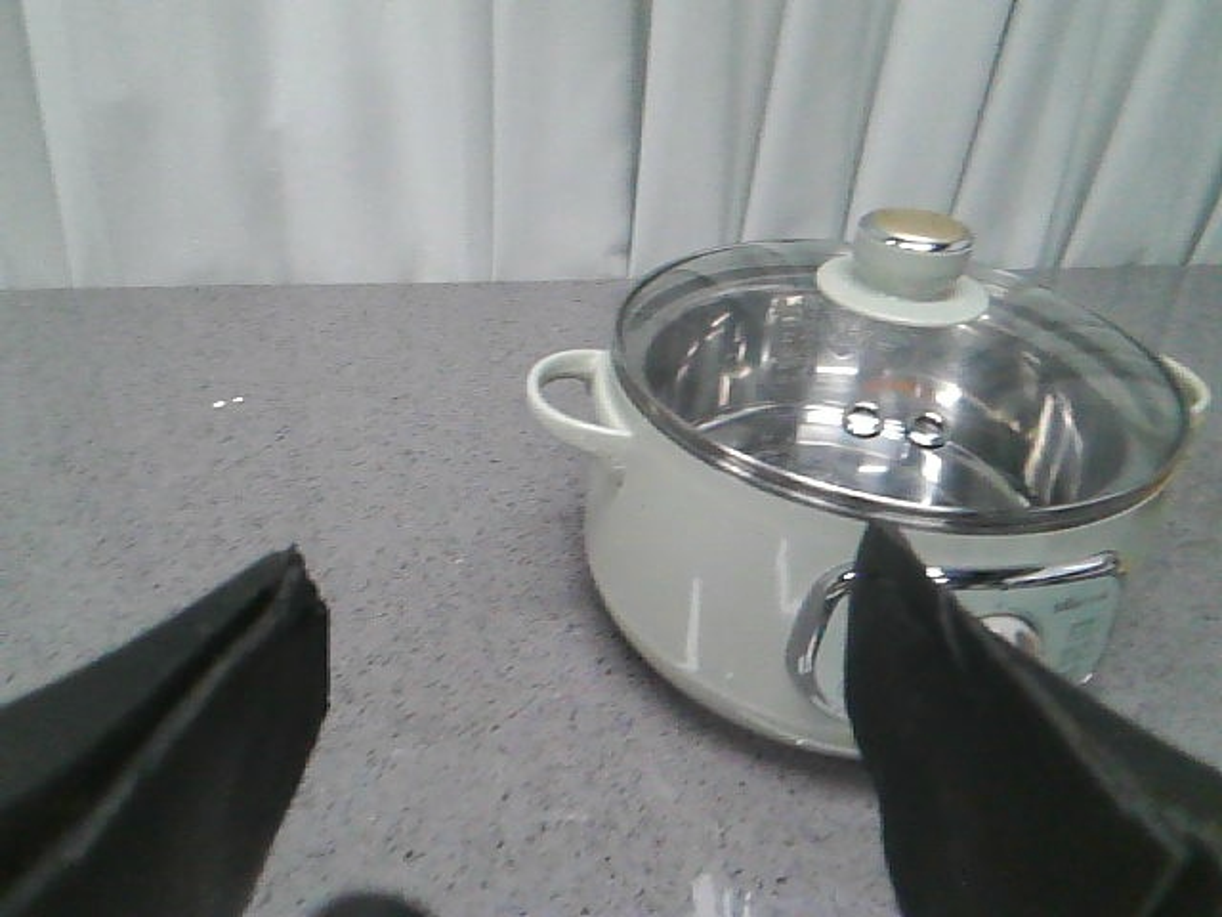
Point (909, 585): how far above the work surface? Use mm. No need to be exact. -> Roughly 254 mm
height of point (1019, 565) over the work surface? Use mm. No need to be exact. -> Roughly 118 mm
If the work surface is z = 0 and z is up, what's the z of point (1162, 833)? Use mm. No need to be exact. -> Roughly 266 mm
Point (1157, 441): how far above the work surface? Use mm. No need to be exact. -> Roughly 133 mm
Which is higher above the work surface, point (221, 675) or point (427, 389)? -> Point (221, 675)
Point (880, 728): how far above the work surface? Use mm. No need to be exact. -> Roughly 239 mm
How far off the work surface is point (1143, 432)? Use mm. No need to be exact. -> Roughly 131 mm
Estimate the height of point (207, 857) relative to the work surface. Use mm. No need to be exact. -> Roughly 243 mm
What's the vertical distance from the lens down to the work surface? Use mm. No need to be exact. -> Roughly 323 mm
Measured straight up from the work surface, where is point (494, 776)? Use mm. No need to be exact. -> Roughly 0 mm
